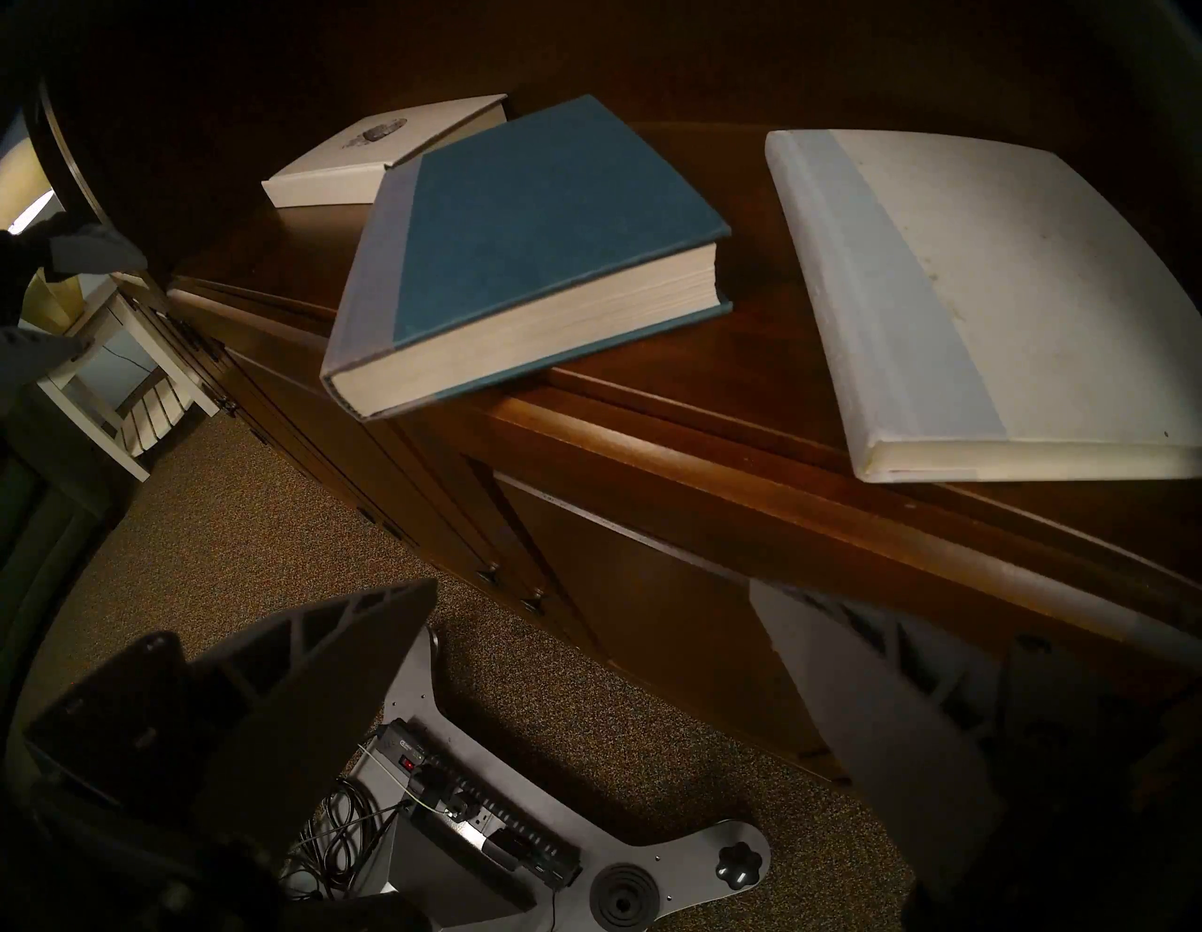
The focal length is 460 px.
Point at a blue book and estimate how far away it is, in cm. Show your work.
Pixel: (532, 244)
Edges: (341, 300), (695, 191)
Span in the image = sqrt((695 - 341)^2 + (300 - 191)^2) = 370 px
Actual span ≈ 15.9 cm
Depth = focal length * actual span / span in the image = 460 * 15.9 / 370 = 19.8 cm
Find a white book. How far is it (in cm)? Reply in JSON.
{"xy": [344, 169], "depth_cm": 35.0}
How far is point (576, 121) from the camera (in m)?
0.269
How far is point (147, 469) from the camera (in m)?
1.490
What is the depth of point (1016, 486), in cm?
11.4
